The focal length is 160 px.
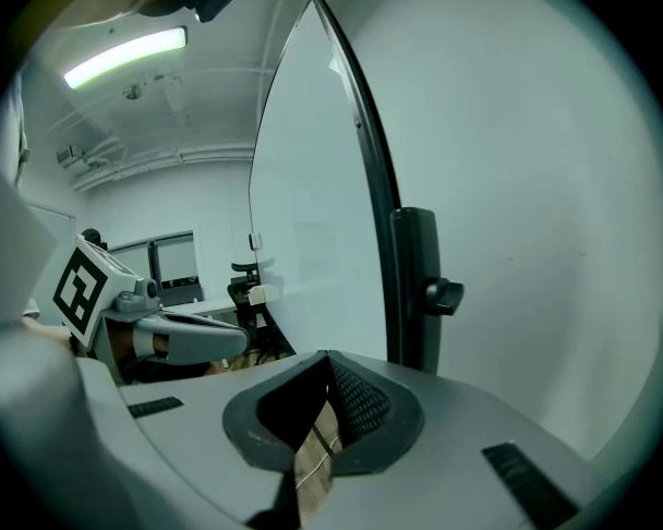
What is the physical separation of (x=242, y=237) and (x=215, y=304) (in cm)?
104.1

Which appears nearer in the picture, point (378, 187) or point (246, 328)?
point (378, 187)

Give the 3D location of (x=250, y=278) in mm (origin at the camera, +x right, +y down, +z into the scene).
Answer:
(-766, 127, 1453)

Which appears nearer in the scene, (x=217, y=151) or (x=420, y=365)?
(x=420, y=365)

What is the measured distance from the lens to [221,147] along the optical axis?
1728mm

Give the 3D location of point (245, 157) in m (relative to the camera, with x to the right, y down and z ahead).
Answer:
(-1.297, -1.655, 2.095)

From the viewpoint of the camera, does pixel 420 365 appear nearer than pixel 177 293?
Yes

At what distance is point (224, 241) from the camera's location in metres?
2.111

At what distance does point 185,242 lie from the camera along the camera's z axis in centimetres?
194.4

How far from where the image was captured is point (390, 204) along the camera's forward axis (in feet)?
0.378

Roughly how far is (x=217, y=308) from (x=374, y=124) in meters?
2.041

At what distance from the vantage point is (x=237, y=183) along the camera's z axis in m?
2.179

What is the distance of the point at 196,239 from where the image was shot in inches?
75.93

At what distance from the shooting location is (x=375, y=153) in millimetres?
113

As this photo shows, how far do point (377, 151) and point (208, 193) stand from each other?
2.817 m

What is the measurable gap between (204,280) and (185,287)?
289mm

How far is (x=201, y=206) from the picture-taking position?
1959 millimetres
